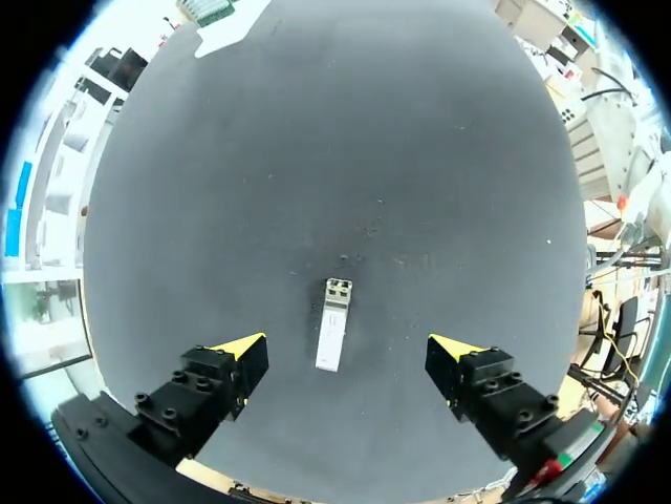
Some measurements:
> i need the depth for the point at [299, 198]
Approximately 129 millimeters.
> How much distance separates the camera from the point at [331, 143]?
Roughly 129 millimeters from the viewpoint.
> Distance of the module @ [332, 324] from the lens?
Roughly 119 millimeters from the viewpoint.
> the depth at the point at [322, 218]?
The point at [322, 218] sits about 127 millimeters away.
> Where along the depth axis is the point at [397, 110], counting from the camera?
Estimated at 127 millimeters.
> depth from camera for the point at [383, 390]
Around 119 millimeters.
> In this image, is the point at [442, 216] over 300 millimeters away from the camera? Yes or no?
No.
> Given 95 millimeters, is the point at [325, 143] nearer the camera than that? Yes or no?
No.
